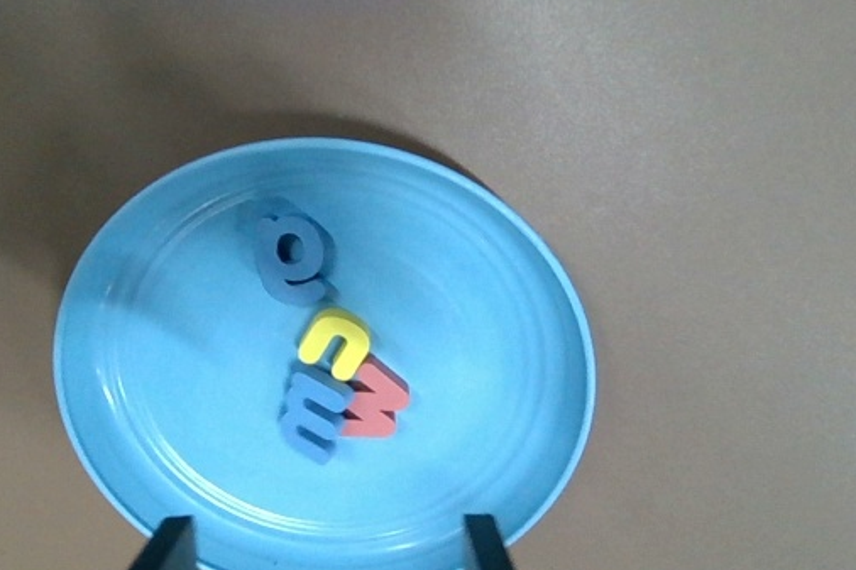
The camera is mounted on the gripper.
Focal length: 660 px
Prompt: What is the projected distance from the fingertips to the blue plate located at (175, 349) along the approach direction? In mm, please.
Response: ~93 mm

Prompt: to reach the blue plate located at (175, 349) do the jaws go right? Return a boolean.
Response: False

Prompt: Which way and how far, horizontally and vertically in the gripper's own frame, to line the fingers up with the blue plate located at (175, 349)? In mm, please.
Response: Left by 64 mm and up by 31 mm

